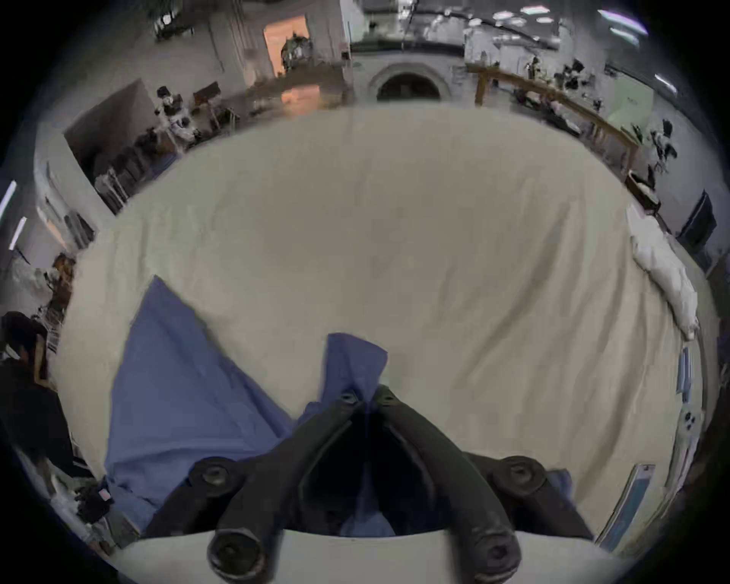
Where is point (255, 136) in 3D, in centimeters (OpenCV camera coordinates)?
(-36.4, -51.6, 53.6)

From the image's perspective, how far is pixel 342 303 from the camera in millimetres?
198

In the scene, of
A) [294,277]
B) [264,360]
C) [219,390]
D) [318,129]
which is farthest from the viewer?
[318,129]

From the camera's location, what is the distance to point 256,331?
0.195 metres

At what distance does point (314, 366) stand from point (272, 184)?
31.2cm

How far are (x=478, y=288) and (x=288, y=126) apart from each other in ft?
2.320

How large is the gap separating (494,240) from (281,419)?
0.262 m

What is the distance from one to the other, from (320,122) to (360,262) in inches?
21.36

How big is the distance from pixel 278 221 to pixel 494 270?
0.268 m

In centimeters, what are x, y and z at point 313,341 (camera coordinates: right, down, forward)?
(-4.6, 4.4, 18.5)

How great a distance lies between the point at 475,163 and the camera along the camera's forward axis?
28.9 centimetres

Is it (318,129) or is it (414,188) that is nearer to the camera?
(414,188)

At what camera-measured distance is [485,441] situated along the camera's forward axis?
0.125 metres

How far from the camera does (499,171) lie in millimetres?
275

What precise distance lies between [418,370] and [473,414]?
0.194ft

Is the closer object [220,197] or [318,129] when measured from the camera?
[220,197]

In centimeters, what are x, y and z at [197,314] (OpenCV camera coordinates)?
(-20.7, 2.7, 21.5)

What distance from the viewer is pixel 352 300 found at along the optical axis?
0.199 m

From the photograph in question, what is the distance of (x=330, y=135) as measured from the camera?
16.04 inches

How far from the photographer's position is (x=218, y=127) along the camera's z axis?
10.396 feet

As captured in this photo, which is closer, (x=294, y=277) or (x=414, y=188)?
(x=294, y=277)

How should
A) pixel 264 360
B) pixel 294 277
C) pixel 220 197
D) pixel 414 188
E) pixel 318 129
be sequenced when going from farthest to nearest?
1. pixel 318 129
2. pixel 220 197
3. pixel 414 188
4. pixel 294 277
5. pixel 264 360

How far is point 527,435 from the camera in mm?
118
